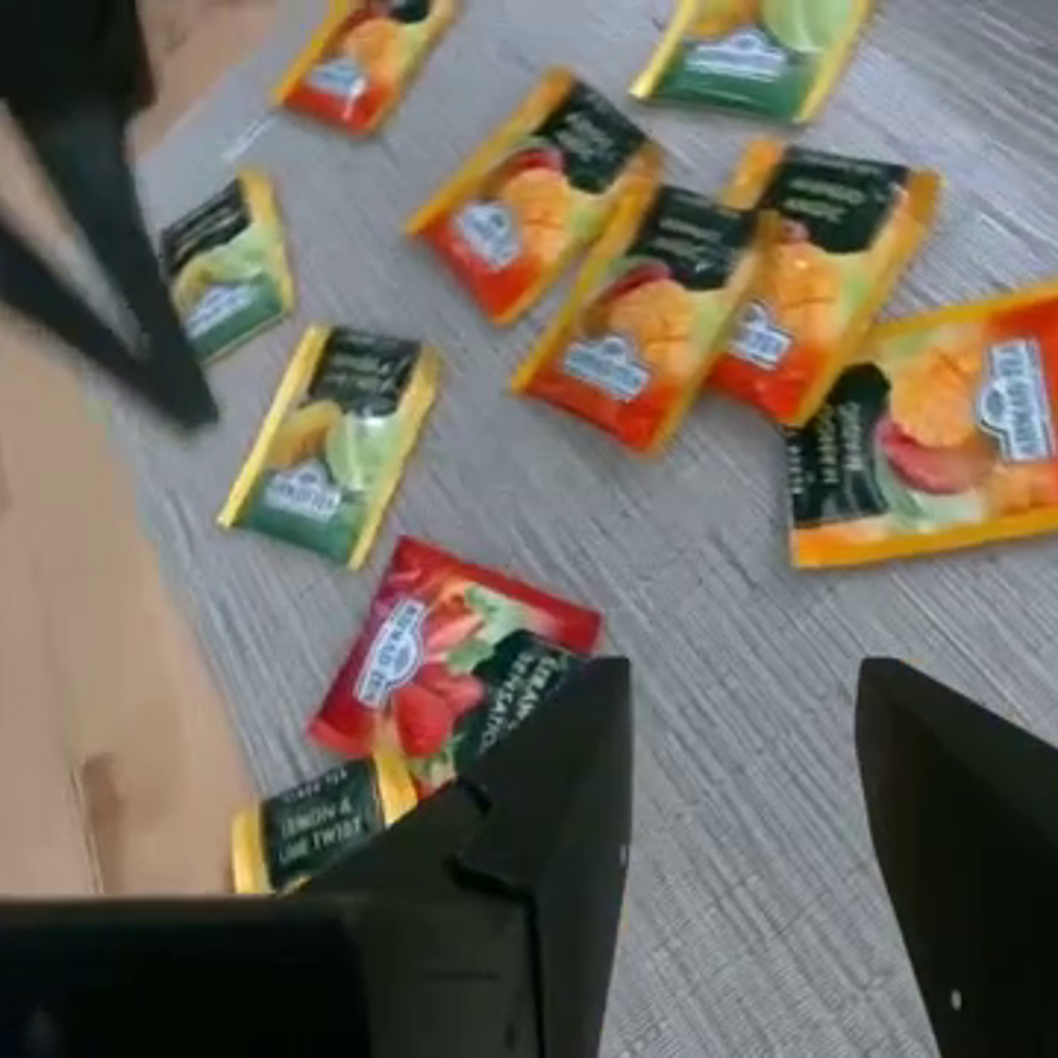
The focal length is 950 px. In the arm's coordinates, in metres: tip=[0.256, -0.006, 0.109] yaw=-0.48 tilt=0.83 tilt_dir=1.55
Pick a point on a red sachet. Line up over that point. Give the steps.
Red sachet: pixel (448, 653)
Going straight down, the gripper lands at: (958, 789)
Gap right in the image ~ -0.138 m
Gap up in the image ~ 0.042 m
Image right, in the arm's axes = (cos(yaw), sin(yaw)) = (cos(-0.48), sin(-0.48)) = (0.887, -0.462)
Image up, in the arm's axes = (-sin(yaw), cos(yaw)) = (0.462, 0.887)
Move = gap right * image right + gap up * image up = -0.138 * (0.887, -0.462) + 0.042 * (0.462, 0.887) = (-0.103, 0.101) m
Target = tip + move = (0.256, -0.006) + (-0.103, 0.101) = (0.153, 0.095) m
Length of the move = sqrt((-0.103)**2 + 0.101**2) = 0.144 m
Lined up before moving (within 0.02 m)? 0.144 >= 0.02, so no
